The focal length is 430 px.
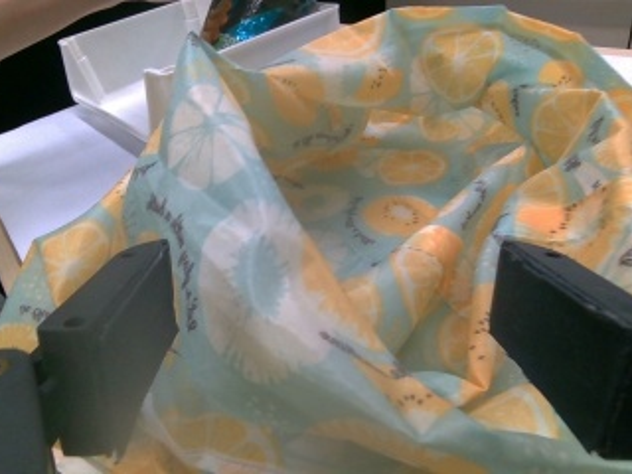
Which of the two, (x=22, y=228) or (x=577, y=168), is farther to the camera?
(x=22, y=228)

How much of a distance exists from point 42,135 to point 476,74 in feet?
1.572

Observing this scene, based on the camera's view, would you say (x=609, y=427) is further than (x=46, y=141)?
No

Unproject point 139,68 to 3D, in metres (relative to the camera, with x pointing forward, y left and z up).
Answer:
(0.556, 0.235, 0.224)

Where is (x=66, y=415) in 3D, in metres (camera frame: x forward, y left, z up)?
(0.064, 0.038, -0.028)

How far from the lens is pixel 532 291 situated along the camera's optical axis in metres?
0.086

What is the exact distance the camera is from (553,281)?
8.1cm

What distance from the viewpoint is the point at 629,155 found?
15.0 cm

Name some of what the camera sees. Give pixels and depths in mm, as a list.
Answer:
- cloth (350, 228): 252 mm

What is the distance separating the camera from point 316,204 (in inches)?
10.53

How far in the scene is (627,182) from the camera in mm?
142

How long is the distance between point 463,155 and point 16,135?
514mm

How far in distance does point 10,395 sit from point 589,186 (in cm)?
17.4

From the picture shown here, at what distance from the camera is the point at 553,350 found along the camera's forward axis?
80mm

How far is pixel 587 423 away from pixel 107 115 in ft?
1.535

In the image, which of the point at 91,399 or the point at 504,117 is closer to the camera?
the point at 91,399

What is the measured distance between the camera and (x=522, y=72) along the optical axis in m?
0.227

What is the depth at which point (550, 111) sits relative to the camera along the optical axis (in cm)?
21.3
